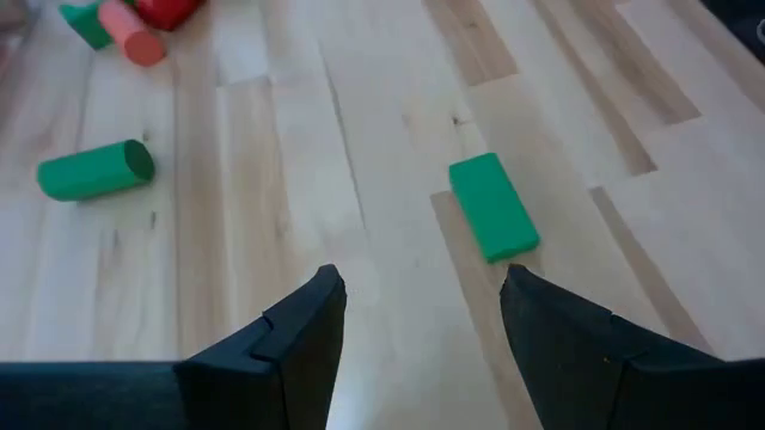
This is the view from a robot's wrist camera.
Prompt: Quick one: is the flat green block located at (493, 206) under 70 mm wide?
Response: Yes.

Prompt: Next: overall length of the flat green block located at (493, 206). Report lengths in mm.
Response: 63 mm.

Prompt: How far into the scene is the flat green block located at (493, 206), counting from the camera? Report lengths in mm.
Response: 216 mm.

